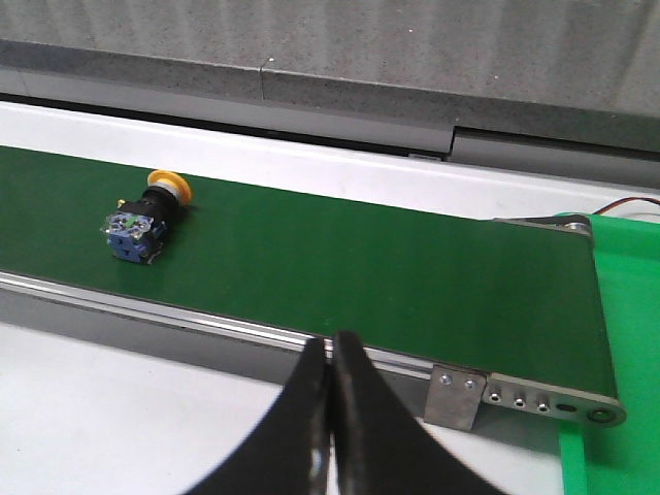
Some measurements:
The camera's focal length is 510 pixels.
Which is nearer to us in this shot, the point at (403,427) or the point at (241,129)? point at (403,427)
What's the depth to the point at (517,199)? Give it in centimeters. 55.5
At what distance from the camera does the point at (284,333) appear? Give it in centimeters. 34.4
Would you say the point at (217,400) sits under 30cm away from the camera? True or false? False
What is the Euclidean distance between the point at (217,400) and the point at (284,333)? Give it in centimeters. 8.5
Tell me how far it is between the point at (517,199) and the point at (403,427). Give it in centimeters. 52.2
